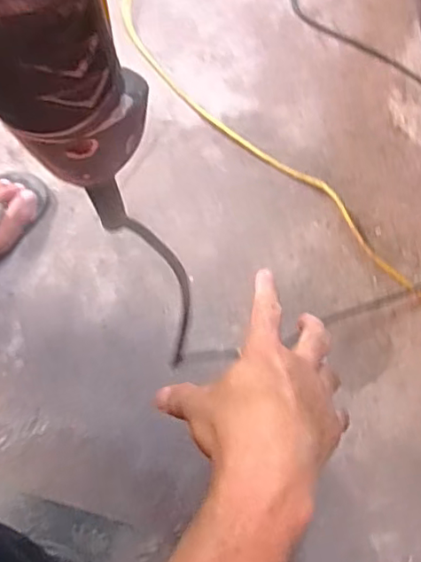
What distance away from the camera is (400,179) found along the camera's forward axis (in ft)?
2.443

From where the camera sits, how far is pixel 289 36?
0.848 metres

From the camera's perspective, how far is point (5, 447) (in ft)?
2.353

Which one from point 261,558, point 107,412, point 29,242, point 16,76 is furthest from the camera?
point 29,242

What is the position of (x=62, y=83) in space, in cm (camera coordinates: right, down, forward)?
(-3.9, -5.4, 16.6)

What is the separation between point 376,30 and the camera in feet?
2.714

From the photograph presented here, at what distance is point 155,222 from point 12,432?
318mm

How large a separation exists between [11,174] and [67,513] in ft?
1.480

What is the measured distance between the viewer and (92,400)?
2.379 ft

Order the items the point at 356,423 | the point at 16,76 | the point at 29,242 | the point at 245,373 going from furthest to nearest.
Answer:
the point at 29,242 > the point at 356,423 > the point at 245,373 > the point at 16,76

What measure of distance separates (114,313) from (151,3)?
0.480 m

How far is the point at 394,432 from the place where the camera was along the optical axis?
0.633 m

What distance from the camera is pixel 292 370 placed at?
0.355 m

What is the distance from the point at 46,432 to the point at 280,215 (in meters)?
0.400

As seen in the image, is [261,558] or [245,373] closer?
[261,558]

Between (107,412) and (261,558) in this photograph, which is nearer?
(261,558)

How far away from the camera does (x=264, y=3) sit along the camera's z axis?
875 millimetres

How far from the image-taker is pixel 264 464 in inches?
11.62

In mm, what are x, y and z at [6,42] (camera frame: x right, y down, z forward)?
(-49, -58, 152)

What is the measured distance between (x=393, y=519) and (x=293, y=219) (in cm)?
39.4

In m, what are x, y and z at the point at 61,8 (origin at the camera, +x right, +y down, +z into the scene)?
(-0.036, -0.068, 0.152)

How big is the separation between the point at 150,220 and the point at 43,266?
0.150m

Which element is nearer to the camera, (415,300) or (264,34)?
(415,300)
